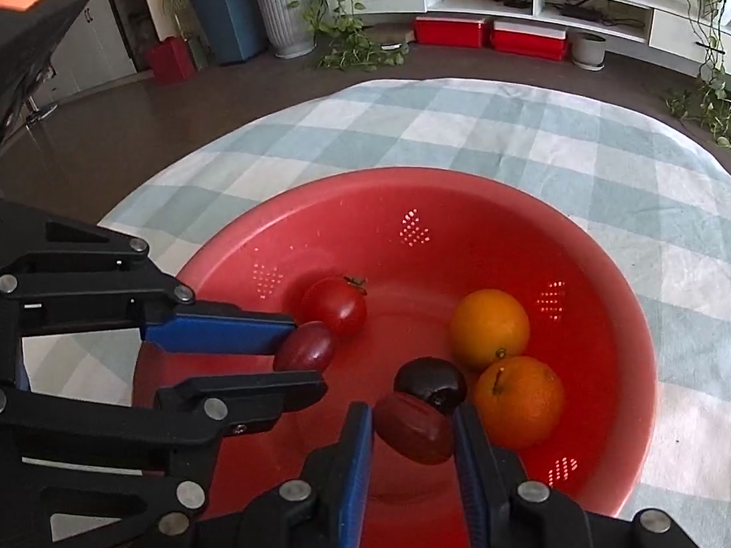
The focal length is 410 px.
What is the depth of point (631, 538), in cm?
6.3
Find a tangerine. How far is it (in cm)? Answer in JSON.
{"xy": [518, 397], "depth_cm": 14.5}
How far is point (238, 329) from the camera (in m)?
0.137
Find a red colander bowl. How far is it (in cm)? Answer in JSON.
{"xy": [429, 236], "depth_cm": 20.8}
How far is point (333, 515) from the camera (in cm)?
7.3
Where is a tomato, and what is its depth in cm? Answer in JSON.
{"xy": [333, 301], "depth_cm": 19.0}
